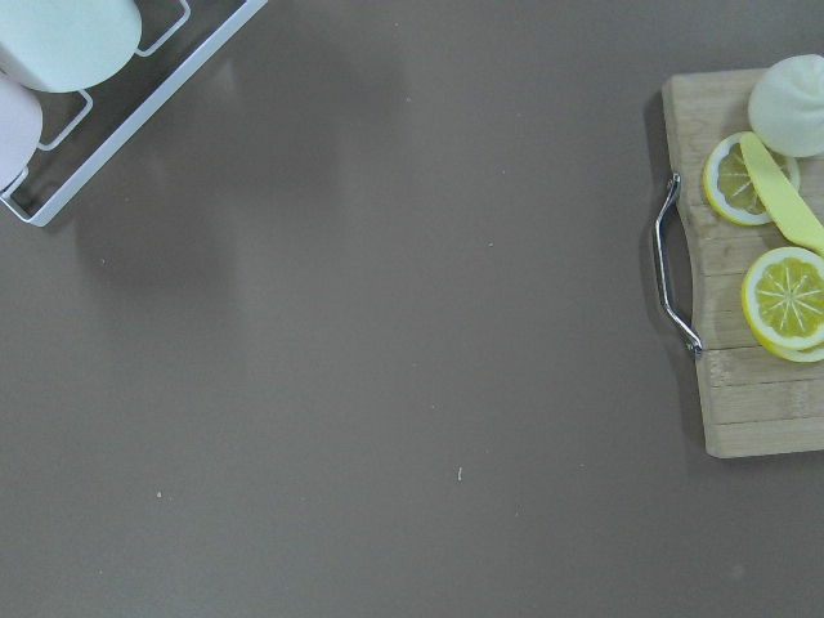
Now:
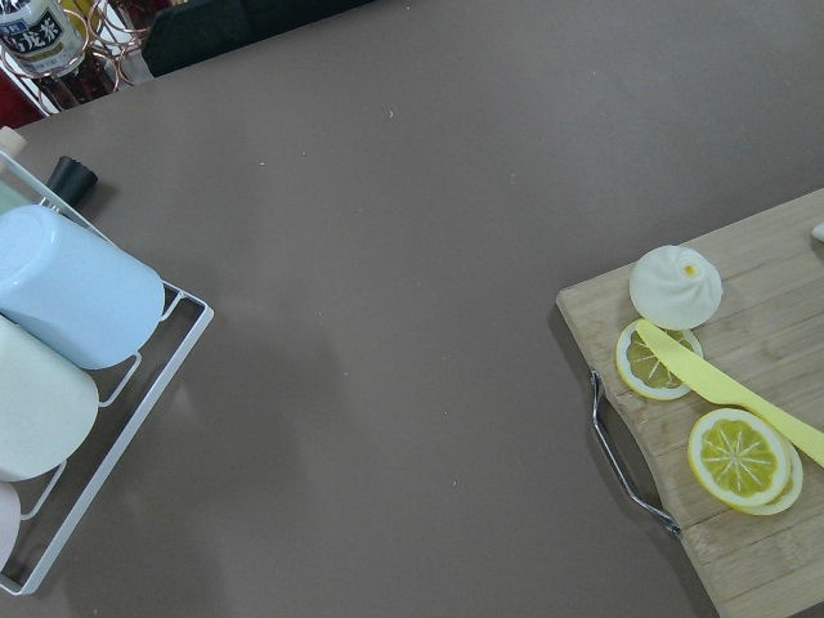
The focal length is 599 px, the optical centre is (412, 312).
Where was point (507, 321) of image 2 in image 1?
[601, 94]
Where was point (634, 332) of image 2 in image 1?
[736, 144]
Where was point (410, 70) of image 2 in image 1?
out of view
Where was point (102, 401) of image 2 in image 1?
[141, 47]
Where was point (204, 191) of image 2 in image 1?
out of view
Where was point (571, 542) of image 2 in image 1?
[588, 332]
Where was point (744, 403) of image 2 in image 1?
[820, 249]
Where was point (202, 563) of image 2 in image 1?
[218, 247]
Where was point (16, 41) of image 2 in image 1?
out of view
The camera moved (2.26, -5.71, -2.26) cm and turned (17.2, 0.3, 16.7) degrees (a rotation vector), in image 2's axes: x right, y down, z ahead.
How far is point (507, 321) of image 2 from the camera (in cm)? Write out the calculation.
Same point in image 1: (601, 94)
Lens distortion: small
With the camera's turn undone = (601, 94) rotated by (-17.2, -0.3, -16.7) degrees = (544, 240)
Shift in y = 240 - 321 = -81 px
Pixels from centre = 240 - 312 = -72 px
Depth = (focal length × move down - pixels from centre × move ahead) / shift = (599 × (-5.71) - (-72) × (-2.26)) / (-81) = (-3420.29 - 162.72) / (-81) = -3583.01 / (-81) = 44.2 cm
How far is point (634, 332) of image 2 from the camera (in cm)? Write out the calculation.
Same point in image 1: (736, 144)
Lens distortion: small
With the camera's turn undone = (736, 144) rotated by (-17.2, -0.3, -16.7) degrees = (681, 246)
Shift in y = 246 - 332 = -86 px
Pixels from centre = 246 - 312 = -66 px
Depth = (focal length × move down - pixels from centre × move ahead) / shift = (599 × (-5.71) - (-66) × (-2.26)) / (-86) = (-3420.29 - 149.16) / (-86) = -3569.45 / (-86) = 41.5 cm
